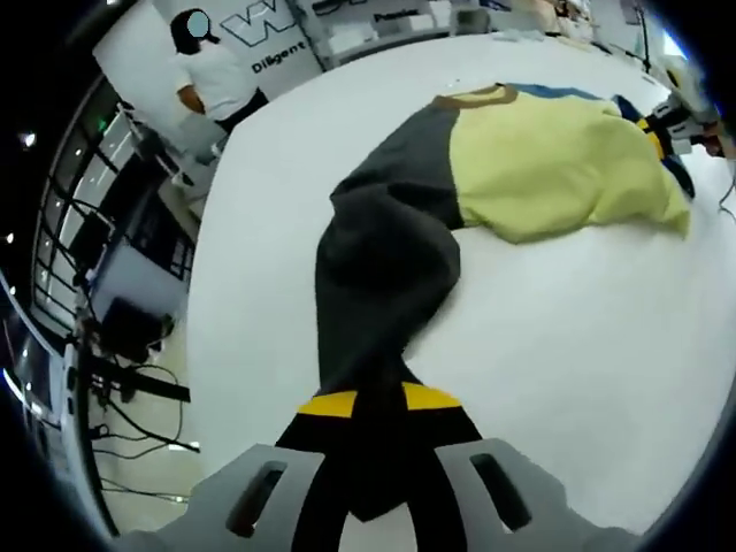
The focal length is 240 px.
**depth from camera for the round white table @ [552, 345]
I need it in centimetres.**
Estimated at 10.6 cm.

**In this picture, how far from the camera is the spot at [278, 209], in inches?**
Approximately 9.7 in.

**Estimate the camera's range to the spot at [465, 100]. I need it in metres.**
0.235 m, roughly.

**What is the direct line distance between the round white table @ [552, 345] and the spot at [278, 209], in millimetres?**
Around 271 mm, point to point.

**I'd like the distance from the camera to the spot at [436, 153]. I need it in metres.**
Around 0.199 m.

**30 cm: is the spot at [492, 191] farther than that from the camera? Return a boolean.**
false

